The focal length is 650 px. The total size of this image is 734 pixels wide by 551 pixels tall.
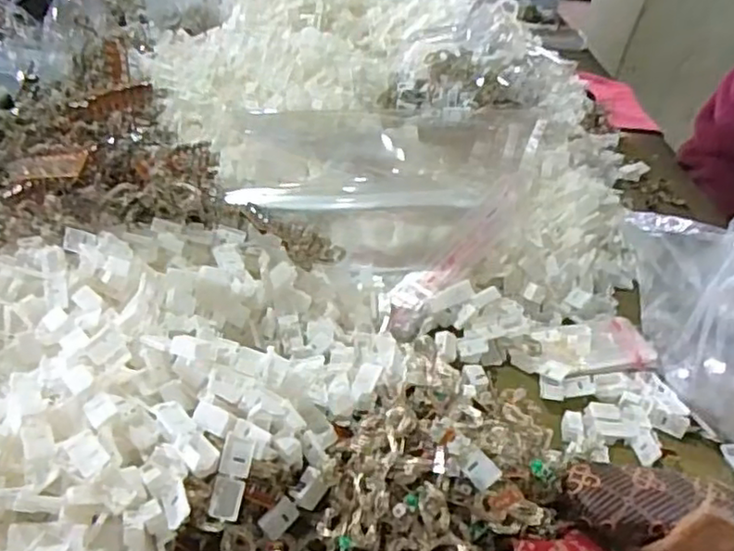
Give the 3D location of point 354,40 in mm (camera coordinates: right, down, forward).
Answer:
(-33, -431, 1240)

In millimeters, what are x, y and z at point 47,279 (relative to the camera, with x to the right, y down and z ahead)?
(-267, 3, 508)

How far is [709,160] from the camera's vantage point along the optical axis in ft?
3.591

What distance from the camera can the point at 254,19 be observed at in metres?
1.147

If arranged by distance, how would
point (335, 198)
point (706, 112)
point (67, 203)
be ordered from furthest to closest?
point (706, 112) > point (335, 198) > point (67, 203)

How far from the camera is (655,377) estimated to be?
0.648m

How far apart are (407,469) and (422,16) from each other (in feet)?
3.175

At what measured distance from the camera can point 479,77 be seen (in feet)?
3.075

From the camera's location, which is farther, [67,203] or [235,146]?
[235,146]

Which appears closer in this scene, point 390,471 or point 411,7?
point 390,471

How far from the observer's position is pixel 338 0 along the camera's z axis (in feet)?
4.229

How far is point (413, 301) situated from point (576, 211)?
0.254m

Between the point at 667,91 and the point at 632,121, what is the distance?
1629 mm

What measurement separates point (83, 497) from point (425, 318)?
390 mm

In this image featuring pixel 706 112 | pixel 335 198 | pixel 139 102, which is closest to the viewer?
pixel 139 102

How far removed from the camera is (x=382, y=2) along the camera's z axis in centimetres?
128.7

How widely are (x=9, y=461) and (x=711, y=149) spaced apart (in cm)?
106.5

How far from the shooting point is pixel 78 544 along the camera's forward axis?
0.363m

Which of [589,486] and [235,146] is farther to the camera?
[235,146]

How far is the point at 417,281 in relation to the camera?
69.3cm

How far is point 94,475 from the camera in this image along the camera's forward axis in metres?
0.376

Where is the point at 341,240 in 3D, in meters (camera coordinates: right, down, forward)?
(-0.035, -0.039, 0.763)

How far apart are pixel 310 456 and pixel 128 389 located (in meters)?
0.138
